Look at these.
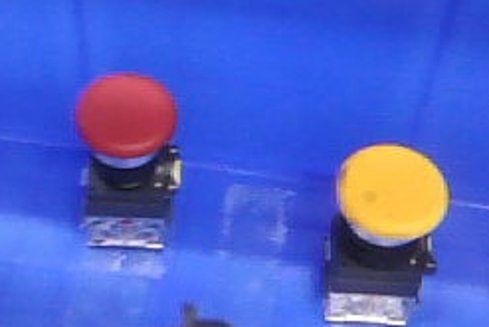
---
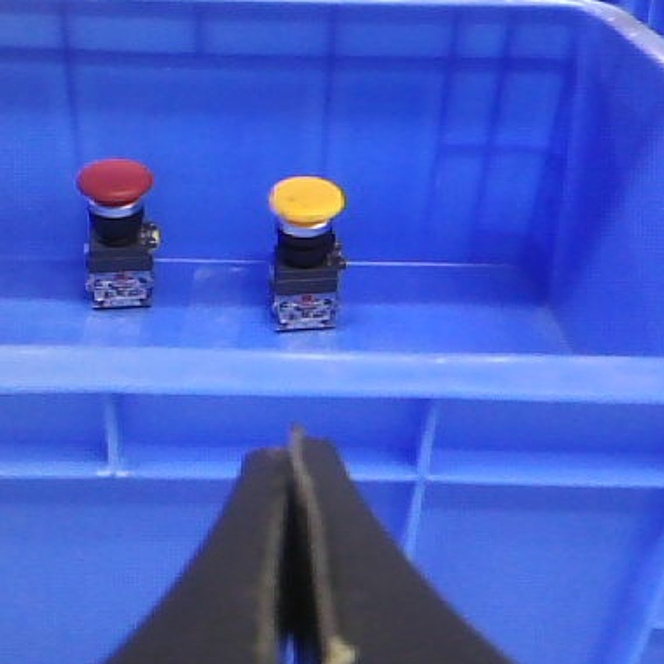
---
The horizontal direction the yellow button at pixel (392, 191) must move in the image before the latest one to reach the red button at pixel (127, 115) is left.
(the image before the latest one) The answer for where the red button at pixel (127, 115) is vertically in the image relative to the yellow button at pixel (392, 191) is up.
